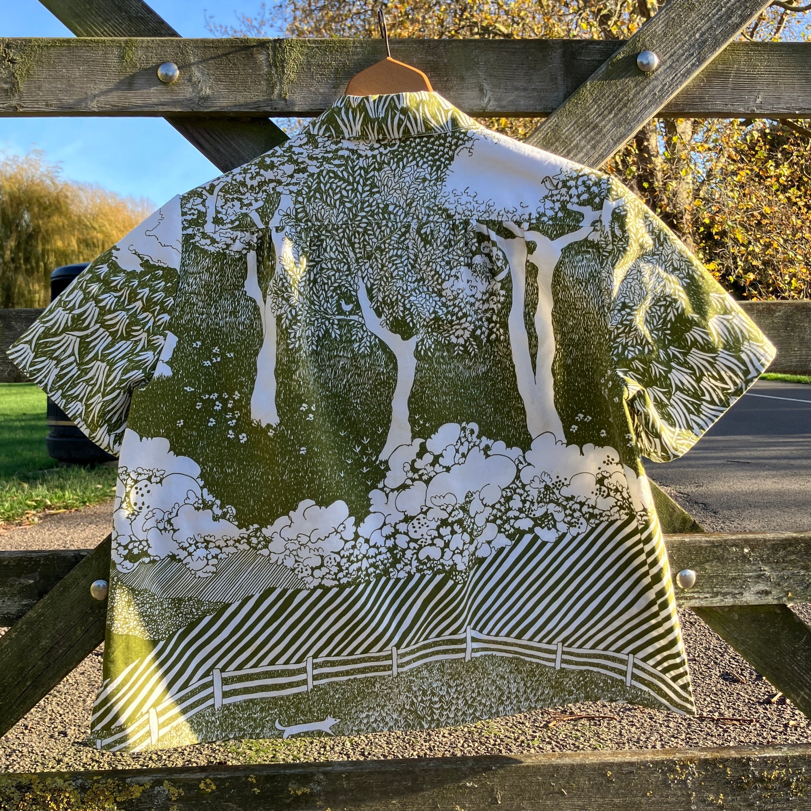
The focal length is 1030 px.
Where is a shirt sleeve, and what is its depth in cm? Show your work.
Pixel: (675, 333)
Edge pixels: (624, 187), (697, 440)
Span in the image = √((697 - 624)² + (440 - 187)²) = 263 px
Actual span ≈ 28.1 cm
Distance = focal length · actual span / span in the image = 1030 · 28.1 / 263 = 110.0 cm
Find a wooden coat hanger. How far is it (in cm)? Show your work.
Pixel: (388, 74)
Edge pixels: (353, 76), (427, 77)
Span in the image = √((427 - 353)² + (77 - 76)²) = 74 px
Actual span ≈ 8.5 cm
Distance = focal length · actual span / span in the image = 1030 · 8.5 / 74 = 118.3 cm
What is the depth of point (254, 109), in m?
1.223
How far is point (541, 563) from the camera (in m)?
1.136
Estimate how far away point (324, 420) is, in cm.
112.4
